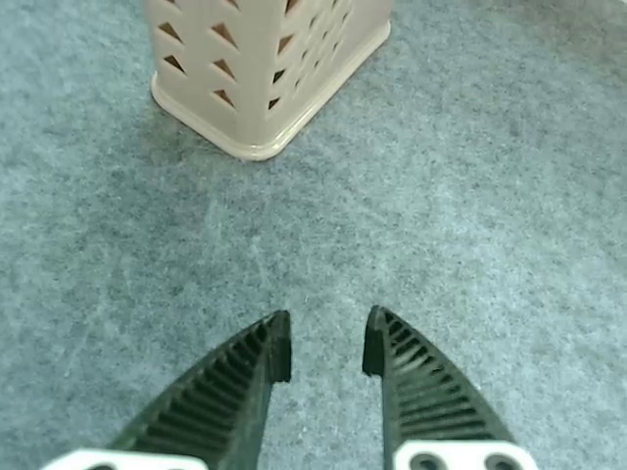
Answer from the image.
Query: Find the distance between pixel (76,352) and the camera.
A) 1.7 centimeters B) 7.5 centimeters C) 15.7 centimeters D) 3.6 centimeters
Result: C) 15.7 centimeters
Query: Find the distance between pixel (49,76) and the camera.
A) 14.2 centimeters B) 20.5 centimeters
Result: B) 20.5 centimeters
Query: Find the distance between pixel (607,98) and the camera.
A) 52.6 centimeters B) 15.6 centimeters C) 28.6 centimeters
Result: C) 28.6 centimeters
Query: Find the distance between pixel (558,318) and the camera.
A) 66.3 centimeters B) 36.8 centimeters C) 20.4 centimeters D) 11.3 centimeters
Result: C) 20.4 centimeters
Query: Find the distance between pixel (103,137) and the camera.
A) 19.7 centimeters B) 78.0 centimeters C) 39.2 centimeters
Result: A) 19.7 centimeters
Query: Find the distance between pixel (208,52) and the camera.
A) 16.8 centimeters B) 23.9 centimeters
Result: A) 16.8 centimeters
